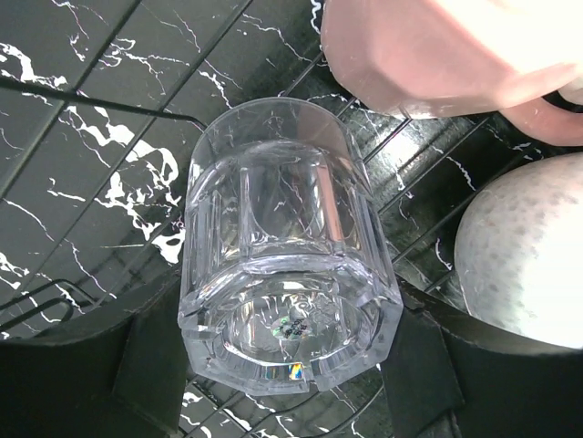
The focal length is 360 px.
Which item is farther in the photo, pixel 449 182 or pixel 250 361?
pixel 449 182

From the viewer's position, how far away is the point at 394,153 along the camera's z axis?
0.203 m

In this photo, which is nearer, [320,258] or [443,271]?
[320,258]

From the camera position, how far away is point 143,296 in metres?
0.103

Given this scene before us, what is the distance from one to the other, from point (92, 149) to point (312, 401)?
0.227 meters

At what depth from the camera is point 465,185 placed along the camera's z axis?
0.203m

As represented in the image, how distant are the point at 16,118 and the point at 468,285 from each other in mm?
273

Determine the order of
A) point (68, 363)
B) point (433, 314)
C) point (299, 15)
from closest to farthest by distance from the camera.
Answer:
point (68, 363), point (433, 314), point (299, 15)

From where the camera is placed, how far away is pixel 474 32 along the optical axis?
0.220 ft

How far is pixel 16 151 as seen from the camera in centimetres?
22.7

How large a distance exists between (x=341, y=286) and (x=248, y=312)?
0.093 feet

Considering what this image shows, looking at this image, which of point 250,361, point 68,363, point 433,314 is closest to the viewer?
point 68,363

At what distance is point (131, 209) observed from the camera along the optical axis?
229 mm

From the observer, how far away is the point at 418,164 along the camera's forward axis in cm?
20.3

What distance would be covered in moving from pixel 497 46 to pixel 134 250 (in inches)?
9.03

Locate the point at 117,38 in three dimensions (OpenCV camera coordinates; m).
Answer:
(-0.101, -0.105, 0.202)

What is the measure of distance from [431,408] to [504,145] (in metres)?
0.163

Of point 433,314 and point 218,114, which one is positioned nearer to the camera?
point 433,314

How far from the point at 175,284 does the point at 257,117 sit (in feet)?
0.220

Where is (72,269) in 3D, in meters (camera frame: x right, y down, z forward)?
(-0.154, 0.033, 0.246)

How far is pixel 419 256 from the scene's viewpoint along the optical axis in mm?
217

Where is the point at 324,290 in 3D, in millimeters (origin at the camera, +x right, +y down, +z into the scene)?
(9, 19, 101)

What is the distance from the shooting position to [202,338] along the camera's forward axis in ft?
0.342
